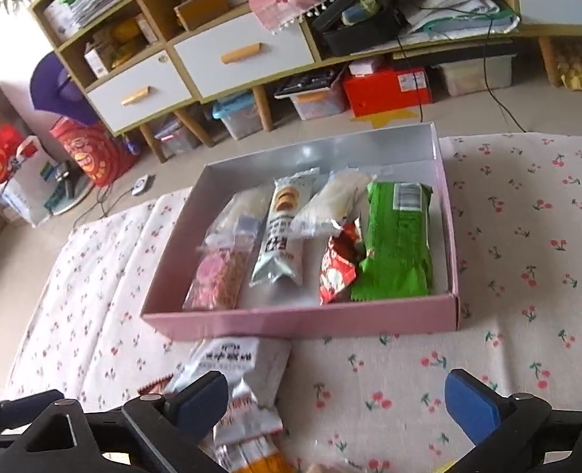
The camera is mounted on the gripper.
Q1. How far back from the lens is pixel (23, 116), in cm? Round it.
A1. Close to 158cm.

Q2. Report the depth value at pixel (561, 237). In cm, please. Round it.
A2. About 26cm.

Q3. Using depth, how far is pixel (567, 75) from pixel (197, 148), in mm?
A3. roughly 1210mm

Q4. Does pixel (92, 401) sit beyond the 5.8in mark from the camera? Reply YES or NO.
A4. YES

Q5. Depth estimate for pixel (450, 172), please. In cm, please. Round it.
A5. Roughly 35cm from the viewpoint.

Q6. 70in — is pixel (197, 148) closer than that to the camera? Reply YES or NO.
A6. YES

